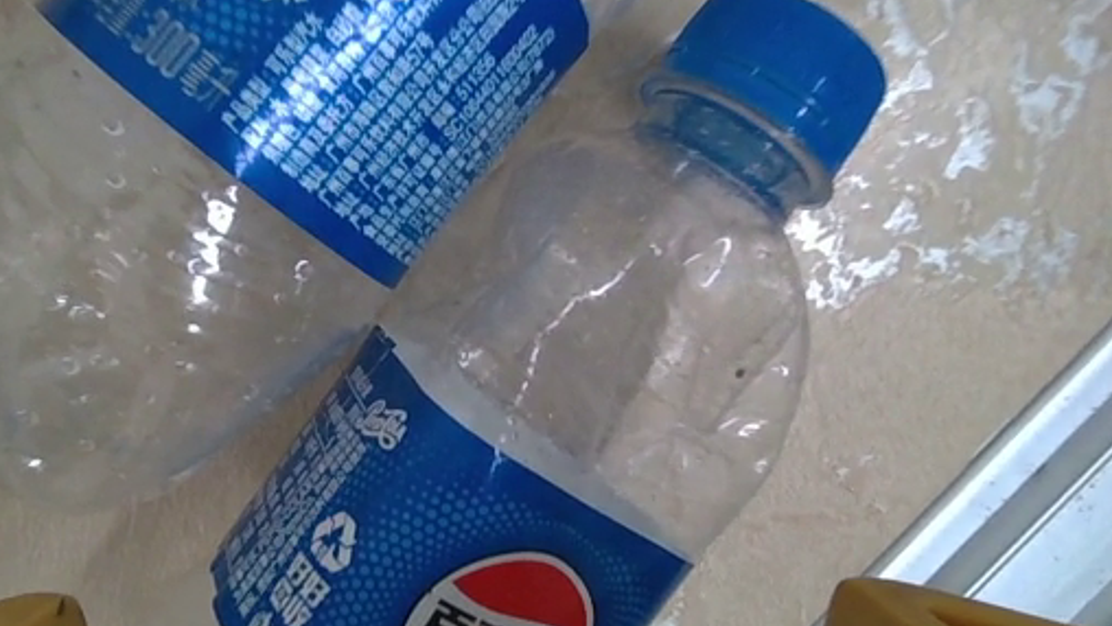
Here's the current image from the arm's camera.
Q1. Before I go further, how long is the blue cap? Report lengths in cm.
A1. 2.8 centimeters.

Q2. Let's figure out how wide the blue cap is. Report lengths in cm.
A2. 1.6 centimeters.

